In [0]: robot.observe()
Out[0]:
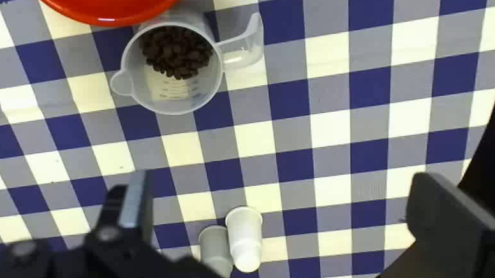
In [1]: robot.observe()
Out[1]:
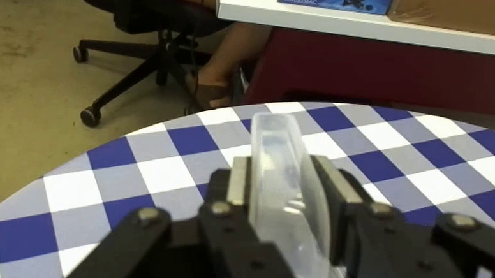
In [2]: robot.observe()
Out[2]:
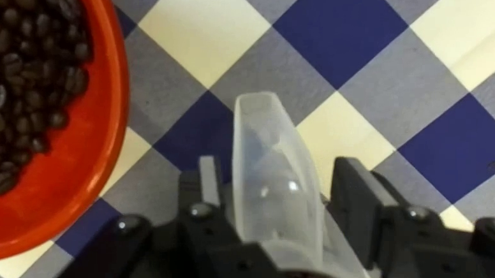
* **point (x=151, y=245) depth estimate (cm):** 11.2
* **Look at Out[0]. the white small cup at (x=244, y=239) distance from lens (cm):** 55.0
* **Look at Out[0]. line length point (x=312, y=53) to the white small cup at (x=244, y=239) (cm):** 22.5
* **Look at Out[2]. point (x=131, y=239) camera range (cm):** 10.9
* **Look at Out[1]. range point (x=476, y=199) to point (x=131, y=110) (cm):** 127.6
